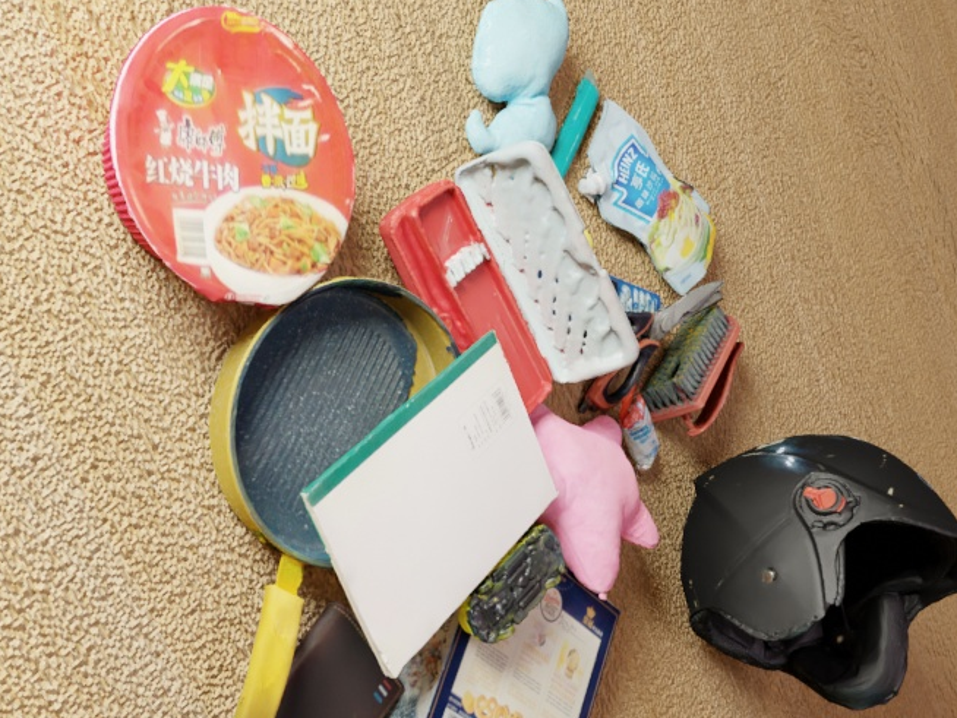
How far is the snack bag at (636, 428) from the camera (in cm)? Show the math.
Edges: (624, 398), (651, 468)
Actual size ≈ 6.8 cm
Apparent size = √((651 - 624)² + (468 - 398)²) = 75 px
Focal length ≈ 1340 px
Distance = focal length · actual size / apparent size = 1340 · 6.8 / 75 = 121.5 cm
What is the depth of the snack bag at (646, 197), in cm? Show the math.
Edges: (592, 135), (707, 269)
Actual size ≈ 16.8 cm
Apparent size = √((707 - 592)² + (269 - 135)²) = 177 px
Distance = focal length · actual size / apparent size = 1340 · 16.8 / 177 = 127.2 cm
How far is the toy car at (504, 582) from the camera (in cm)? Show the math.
Edges: (556, 536), (466, 632)
Actual size ≈ 9.8 cm
Apparent size = √((556 - 466)² + (632 - 536)²) = 132 px
Distance = focal length · actual size / apparent size = 1340 · 9.8 / 132 = 99.5 cm
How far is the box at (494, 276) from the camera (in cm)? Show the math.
Edges: (469, 161), (581, 383)
Actual size ≈ 19.2 cm
Apparent size = √((581 - 469)² + (383 - 161)²) = 249 px
Distance = focal length · actual size / apparent size = 1340 · 19.2 / 249 = 103.3 cm
